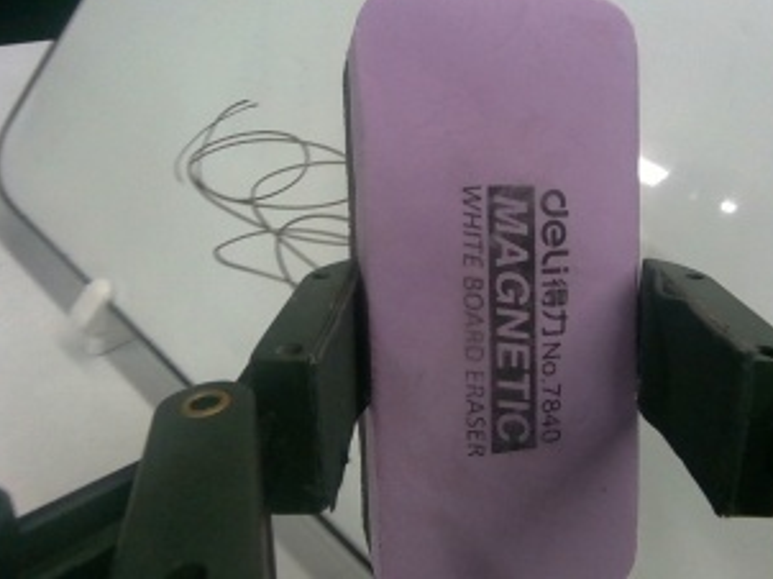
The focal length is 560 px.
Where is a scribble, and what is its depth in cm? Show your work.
Location: (277, 201)
Endpoints: (229, 265), (298, 139)
Size in pixels = √((298 − 229)² + (265 − 139)²) = 144 px
True size ≈ 5.4 cm
Distance = focal length × true size / size in pixels = 560 × 5.4 / 144 = 21.0 cm
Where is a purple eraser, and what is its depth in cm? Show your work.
Location: (492, 73)
Endpoints: (364, 283), (635, 280)
Size in pixels = √((635 − 364)² + (283 − 280)²) = 271 px
True size ≈ 4.4 cm
Distance = focal length × true size / size in pixels = 560 × 4.4 / 271 = 9.1 cm
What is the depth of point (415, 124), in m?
0.08
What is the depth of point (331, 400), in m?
0.07
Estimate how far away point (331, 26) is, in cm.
21.4
